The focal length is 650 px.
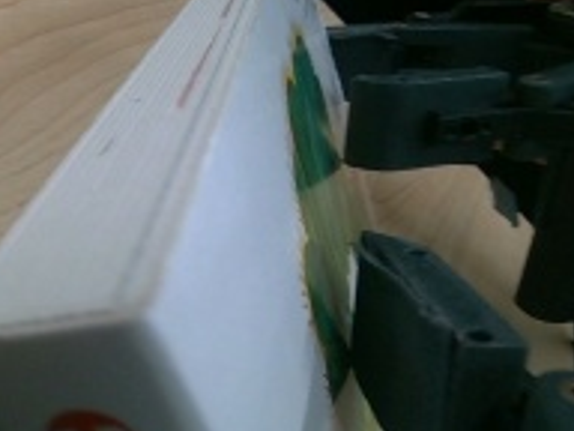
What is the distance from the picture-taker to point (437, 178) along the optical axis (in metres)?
0.396

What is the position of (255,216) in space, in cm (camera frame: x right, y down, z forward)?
(-0.4, 0.0, 7.5)

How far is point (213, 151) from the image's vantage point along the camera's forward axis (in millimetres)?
66

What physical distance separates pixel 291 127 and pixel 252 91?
20mm

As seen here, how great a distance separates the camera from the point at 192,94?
81mm

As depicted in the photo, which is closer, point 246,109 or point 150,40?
point 246,109

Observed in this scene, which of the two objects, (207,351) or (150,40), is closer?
(207,351)

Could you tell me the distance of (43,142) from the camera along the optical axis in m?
0.171

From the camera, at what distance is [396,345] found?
0.092 m

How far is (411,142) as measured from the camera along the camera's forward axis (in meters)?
0.174

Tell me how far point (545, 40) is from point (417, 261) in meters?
0.164

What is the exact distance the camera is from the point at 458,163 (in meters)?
0.183

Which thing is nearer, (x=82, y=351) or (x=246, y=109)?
(x=82, y=351)

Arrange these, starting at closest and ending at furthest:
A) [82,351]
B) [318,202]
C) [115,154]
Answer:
1. [82,351]
2. [115,154]
3. [318,202]

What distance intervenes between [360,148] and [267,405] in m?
0.117

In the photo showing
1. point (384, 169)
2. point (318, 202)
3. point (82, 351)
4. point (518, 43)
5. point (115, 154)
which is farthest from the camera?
point (518, 43)

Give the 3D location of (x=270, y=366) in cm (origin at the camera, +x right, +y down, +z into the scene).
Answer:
(-0.2, 1.6, 6.8)

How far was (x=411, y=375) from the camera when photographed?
88mm

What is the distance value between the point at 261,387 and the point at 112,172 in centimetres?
2.7

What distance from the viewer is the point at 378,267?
97mm

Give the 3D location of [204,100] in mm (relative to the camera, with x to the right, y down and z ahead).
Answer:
(-10, -14, 77)

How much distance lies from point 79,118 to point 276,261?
5.13 inches
